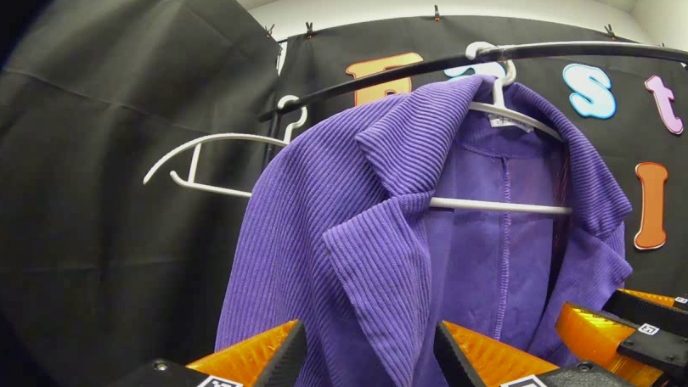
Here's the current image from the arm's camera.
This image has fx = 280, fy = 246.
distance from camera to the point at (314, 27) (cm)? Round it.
approximately 101 centimeters
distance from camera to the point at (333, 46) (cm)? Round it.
approximately 93 centimeters
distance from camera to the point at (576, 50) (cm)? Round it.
approximately 15 centimeters
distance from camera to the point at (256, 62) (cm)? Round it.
approximately 88 centimeters
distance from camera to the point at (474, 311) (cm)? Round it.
approximately 20 centimeters
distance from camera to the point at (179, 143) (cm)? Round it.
approximately 58 centimeters
